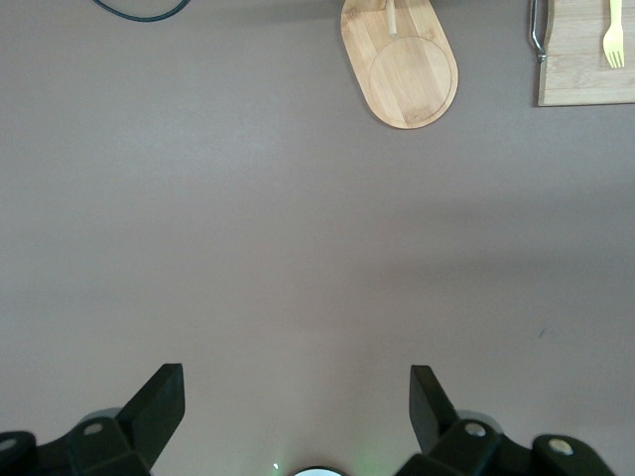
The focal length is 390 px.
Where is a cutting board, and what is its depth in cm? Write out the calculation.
Location: (407, 71)
Opposite edges: (355, 73), (447, 41)
Size in pixels = √((447 − 355)² + (73 − 41)²) = 97 px
True size ≈ 13.8 cm
Depth = focal length × true size / size in pixels = 390 × 13.8 / 97 = 55.5 cm
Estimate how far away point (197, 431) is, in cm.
69.2
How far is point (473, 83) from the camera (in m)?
0.564
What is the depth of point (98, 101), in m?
0.590
